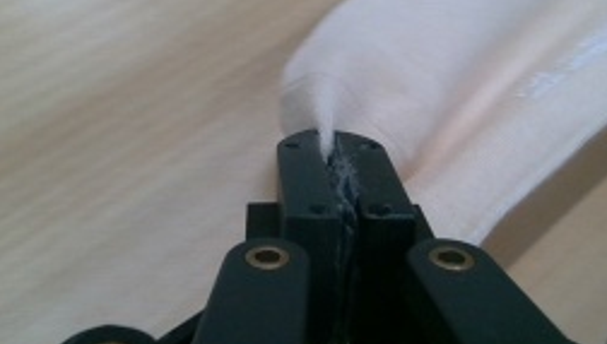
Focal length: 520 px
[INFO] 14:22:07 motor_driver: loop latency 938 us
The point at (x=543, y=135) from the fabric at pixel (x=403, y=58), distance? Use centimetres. 4.1 centimetres
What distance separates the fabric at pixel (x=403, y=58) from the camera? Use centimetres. 14.5 centimetres
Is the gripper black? Yes, the gripper is black.
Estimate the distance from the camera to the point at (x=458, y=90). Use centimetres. 14.4 centimetres
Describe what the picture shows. A black gripper pinches a piece of pale pinkish-white fabric above a light wood-grain surface.
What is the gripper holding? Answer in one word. Fabric
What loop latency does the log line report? The log line reports a loop latency of 938 us.
